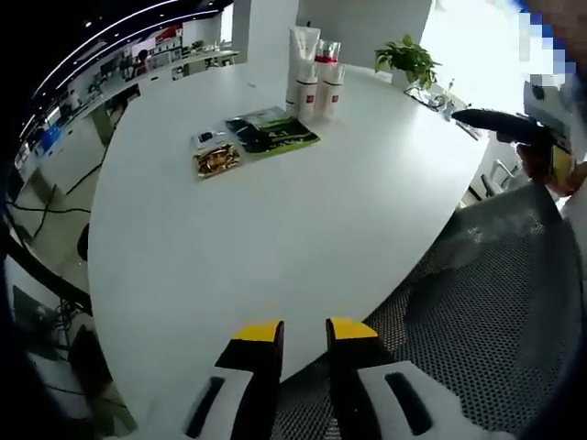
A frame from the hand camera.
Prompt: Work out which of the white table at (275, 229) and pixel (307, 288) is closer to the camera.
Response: pixel (307, 288)

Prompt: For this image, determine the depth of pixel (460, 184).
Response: 303 millimeters

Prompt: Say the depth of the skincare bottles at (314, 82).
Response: 248 millimeters

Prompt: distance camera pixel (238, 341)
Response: 79 millimeters

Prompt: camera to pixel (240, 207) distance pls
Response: 200 millimeters

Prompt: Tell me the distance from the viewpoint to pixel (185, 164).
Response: 230 millimeters

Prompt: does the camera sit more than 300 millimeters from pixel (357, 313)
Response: no

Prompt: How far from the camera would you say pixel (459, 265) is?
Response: 181 millimeters

